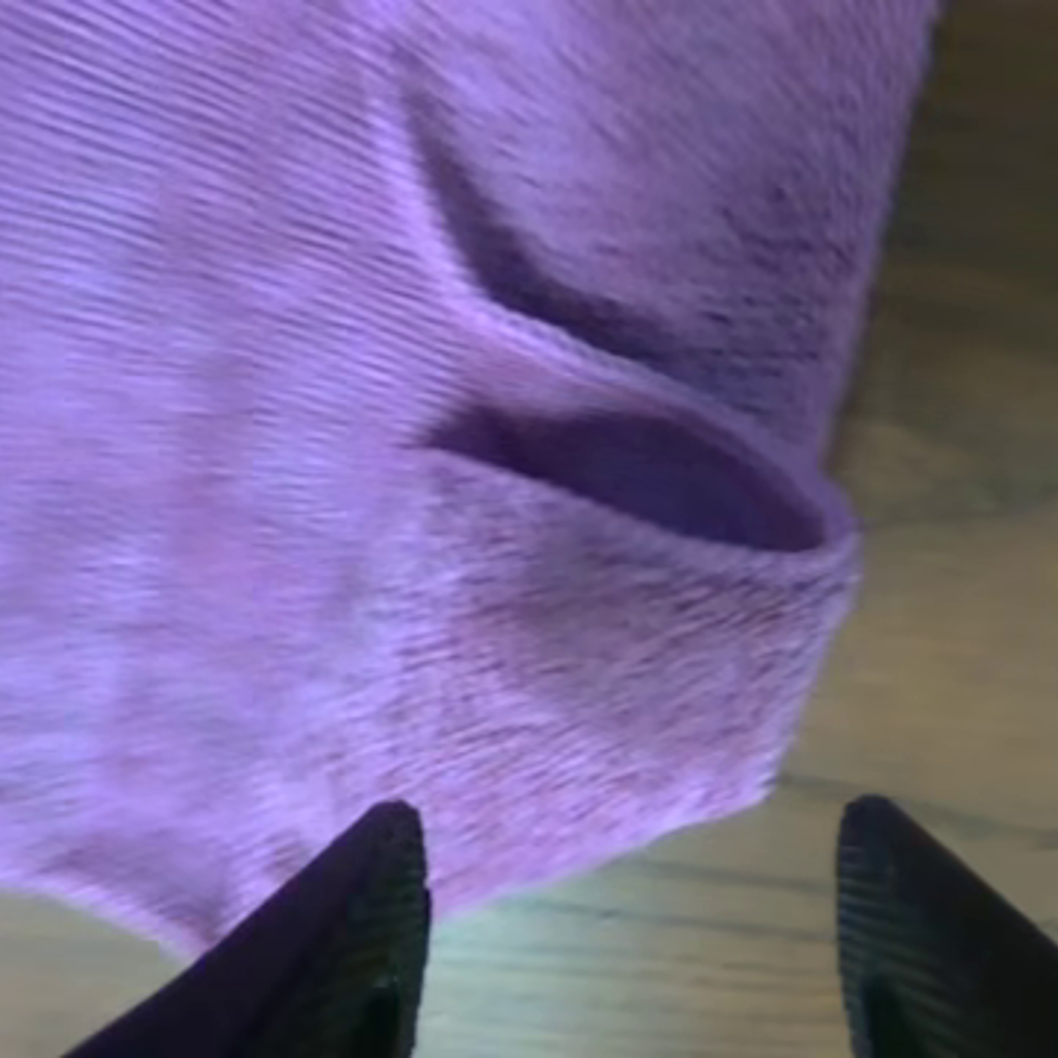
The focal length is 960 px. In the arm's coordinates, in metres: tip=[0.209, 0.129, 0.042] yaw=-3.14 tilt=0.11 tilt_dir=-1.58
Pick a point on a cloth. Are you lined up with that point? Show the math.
Cloth: at (271, 327)
Spot straight below the gripper: (620, 664)
Error right in the image ≈ -0.050 m
Error up in the image ≈ 0.046 m
Image right, in the arm's axes = (cos(yaw), sin(yaw)) = (cos(-3.14), sin(-3.14)) = (-1.000, -0.002)
Image up, in the arm's axes = (-sin(yaw), cos(yaw)) = (0.002, -1.000)
Move = error right · image right + error up · image up = -0.050 · (-1.000, -0.002) + 0.046 · (0.002, -1.000) = (0.050, -0.046) m
Goal = tip + move = (0.209, 0.129) + (0.050, -0.046) = (0.259, 0.083) m
Distance to move = √(0.050² + (-0.046)²) = 0.068 m
Lined up (within 0.02 m)? 0.068 ≥ 0.02, so no
